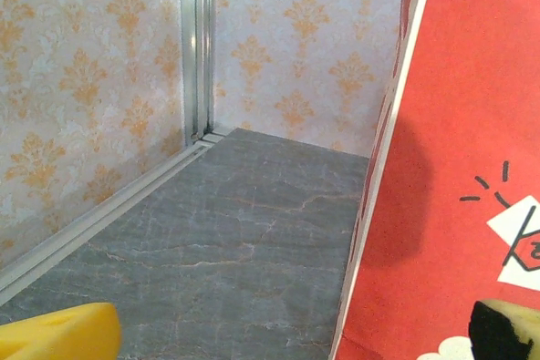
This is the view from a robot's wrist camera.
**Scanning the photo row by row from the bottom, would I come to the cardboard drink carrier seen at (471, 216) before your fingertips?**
Nope

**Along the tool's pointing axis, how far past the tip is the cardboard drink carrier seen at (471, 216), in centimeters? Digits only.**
4.0

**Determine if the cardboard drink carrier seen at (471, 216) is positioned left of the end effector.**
Nope

